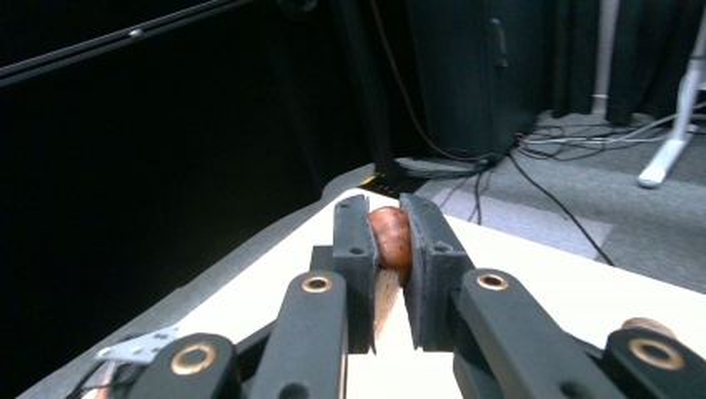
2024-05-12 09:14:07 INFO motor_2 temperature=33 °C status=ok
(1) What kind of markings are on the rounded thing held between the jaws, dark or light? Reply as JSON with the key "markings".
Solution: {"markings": "dark"}
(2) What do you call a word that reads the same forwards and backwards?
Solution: A palindrome
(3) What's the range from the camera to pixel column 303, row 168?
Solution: ~1.67 m
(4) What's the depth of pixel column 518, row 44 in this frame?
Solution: ~1.62 m
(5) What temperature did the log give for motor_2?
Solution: The log gave a temperature of 33 °C for motor_2.
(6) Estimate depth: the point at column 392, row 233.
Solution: ~0.09 m
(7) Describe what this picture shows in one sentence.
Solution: A dark robotic gripper holds a rounded reddish-brown object above a white tabletop, with cables on a grey floor in the background.
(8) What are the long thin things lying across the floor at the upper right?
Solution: Cables
